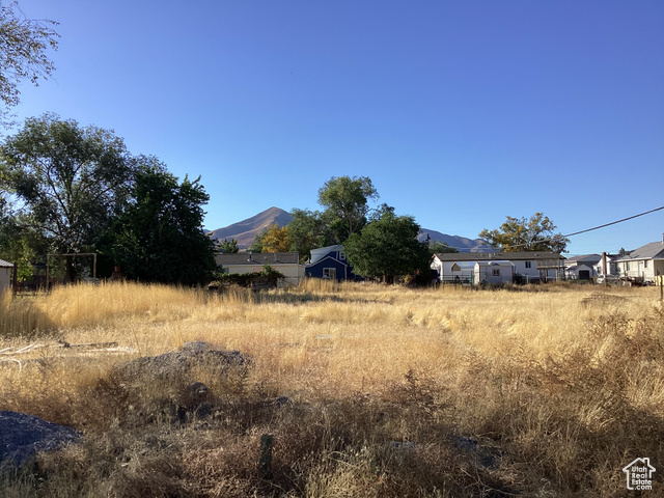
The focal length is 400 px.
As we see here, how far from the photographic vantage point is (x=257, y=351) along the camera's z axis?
22.6 feet

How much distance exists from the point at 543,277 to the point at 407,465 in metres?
58.8

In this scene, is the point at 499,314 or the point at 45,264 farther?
the point at 45,264

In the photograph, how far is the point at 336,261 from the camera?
53.8 metres

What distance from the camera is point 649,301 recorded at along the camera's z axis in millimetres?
12773

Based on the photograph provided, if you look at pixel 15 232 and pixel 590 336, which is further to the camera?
pixel 15 232

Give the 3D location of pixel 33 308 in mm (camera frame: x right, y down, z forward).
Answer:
(-7378, 1476, 9828)

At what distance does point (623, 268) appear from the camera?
61156 millimetres

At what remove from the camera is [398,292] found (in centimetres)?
2866

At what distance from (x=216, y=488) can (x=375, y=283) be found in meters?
35.4

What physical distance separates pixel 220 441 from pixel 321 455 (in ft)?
2.63

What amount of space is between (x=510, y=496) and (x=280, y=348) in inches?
195

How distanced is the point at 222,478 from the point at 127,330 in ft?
26.4

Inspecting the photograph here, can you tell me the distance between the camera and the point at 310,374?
5.46m

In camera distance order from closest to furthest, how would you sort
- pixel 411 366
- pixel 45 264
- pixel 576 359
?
pixel 576 359 < pixel 411 366 < pixel 45 264

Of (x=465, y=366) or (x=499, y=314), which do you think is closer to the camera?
(x=465, y=366)

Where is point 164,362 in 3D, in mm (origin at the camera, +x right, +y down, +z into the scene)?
(-2245, 1522, 5324)

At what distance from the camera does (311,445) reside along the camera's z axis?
313 cm

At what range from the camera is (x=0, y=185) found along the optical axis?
16812 millimetres

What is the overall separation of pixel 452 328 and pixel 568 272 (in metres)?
81.5

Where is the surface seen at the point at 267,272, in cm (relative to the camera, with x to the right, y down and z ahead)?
(-503, 181, 3080)

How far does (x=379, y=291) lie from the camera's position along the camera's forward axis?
1167 inches

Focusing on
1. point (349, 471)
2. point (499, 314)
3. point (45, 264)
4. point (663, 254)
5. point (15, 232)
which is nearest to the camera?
point (349, 471)
